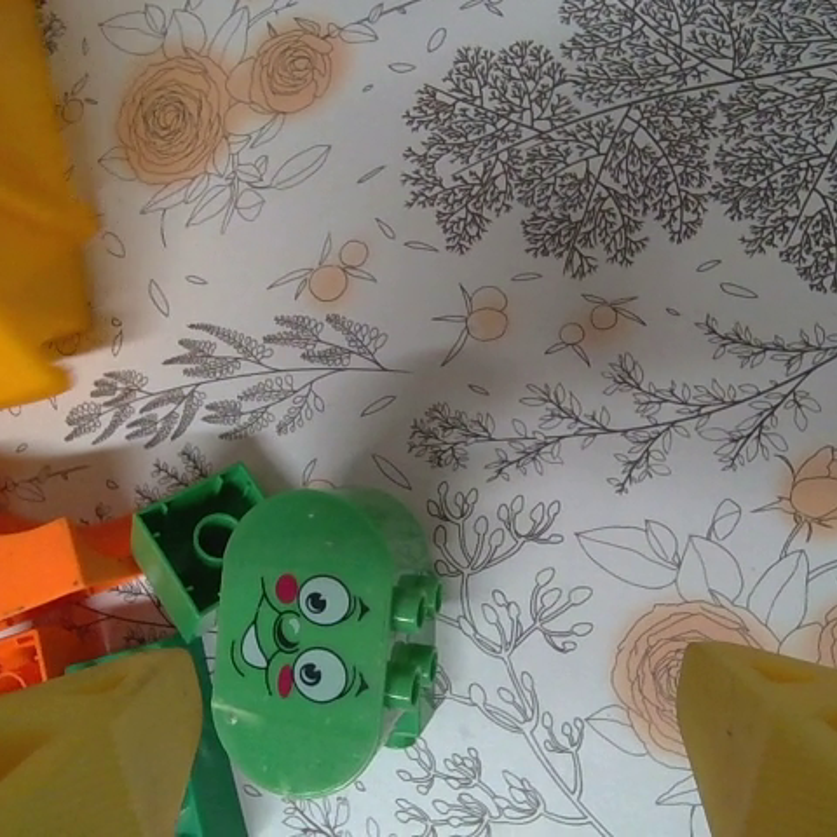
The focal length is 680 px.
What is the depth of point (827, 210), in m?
0.165
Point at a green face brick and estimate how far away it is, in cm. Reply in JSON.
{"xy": [330, 585], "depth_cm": 13.9}
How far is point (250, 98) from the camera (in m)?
0.206
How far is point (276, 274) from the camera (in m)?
0.199
